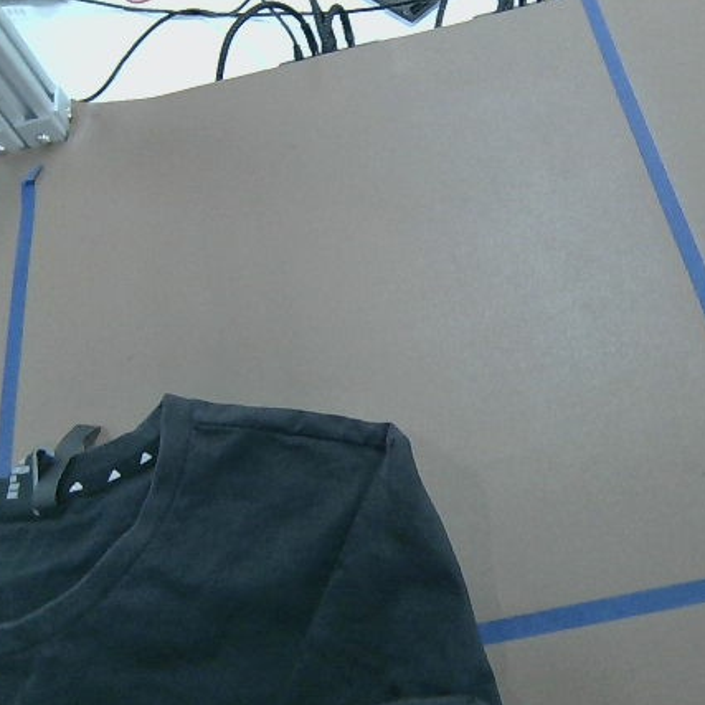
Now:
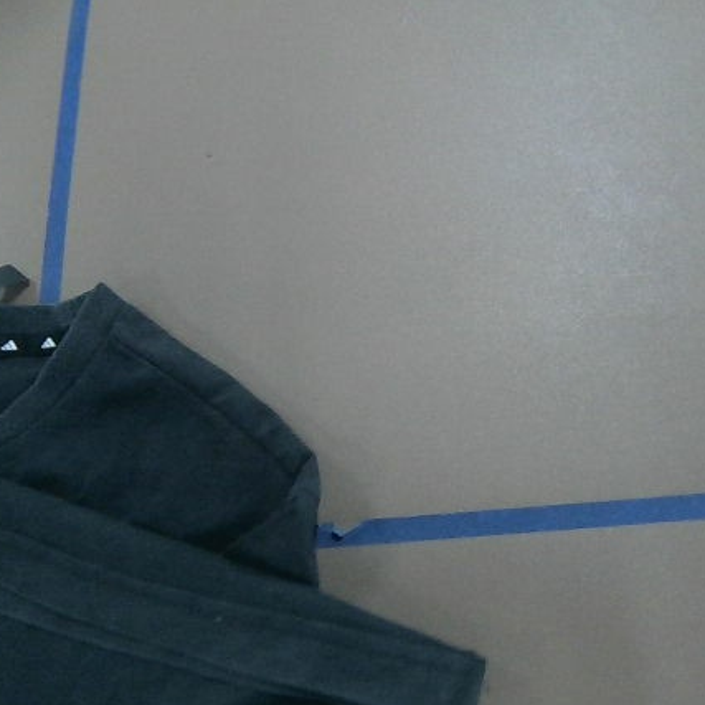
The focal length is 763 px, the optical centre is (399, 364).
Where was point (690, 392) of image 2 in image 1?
[513, 524]
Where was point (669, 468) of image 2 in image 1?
[499, 593]
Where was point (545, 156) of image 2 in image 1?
[389, 333]
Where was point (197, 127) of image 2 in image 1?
[106, 338]
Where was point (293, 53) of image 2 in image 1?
[183, 267]
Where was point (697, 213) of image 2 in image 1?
[513, 369]
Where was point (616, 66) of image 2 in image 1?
[443, 251]
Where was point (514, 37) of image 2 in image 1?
[361, 235]
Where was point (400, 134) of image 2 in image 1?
[271, 327]
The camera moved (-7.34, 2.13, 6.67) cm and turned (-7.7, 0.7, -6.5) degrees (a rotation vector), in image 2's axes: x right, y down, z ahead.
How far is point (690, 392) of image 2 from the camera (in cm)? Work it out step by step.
Match in image 1: (513, 524)
Lens distortion: small
Corrected for the turn = (513, 524) rotated by (7.7, -0.7, 6.5) degrees = (489, 430)
Parallax in x = 489 - 690 = -201 px
Pixels from centre = 489 - 399 = 90 px
Depth = (focal length * move right - pixels from centre * move ahead) / parallax = (763 * (-7.34) - 90 * 6.67) / (-201) = (-5600.42 - 600.3) / (-201) = -6200.72 / (-201) = 30.8 cm
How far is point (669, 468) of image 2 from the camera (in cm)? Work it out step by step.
Match in image 1: (499, 593)
Lens distortion: small
Corrected for the turn = (499, 593) rotated by (7.7, -0.7, 6.5) degrees = (467, 494)
Parallax in x = 467 - 669 = -202 px
Pixels from centre = 467 - 399 = 68 px
Depth = (focal length * move right - pixels from centre * move ahead) / parallax = (763 * (-7.34) - 68 * 6.67) / (-202) = (-5600.42 - 453.56) / (-202) = -6053.98 / (-202) = 30.0 cm
